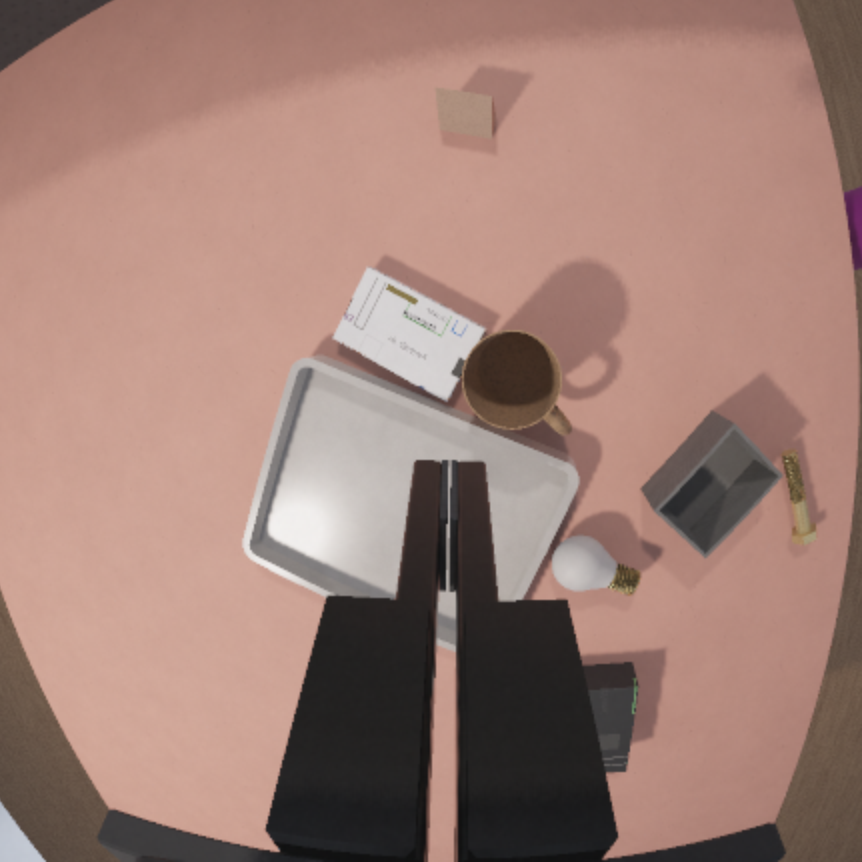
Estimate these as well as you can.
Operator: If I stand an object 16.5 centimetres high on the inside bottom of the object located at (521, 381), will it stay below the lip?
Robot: No
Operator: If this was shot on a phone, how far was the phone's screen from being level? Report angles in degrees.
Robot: 16
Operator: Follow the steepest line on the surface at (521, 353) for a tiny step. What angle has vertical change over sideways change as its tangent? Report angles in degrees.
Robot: 0
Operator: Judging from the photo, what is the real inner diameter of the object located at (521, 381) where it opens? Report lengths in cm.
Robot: 6.9
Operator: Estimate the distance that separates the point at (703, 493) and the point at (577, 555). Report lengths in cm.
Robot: 13.3
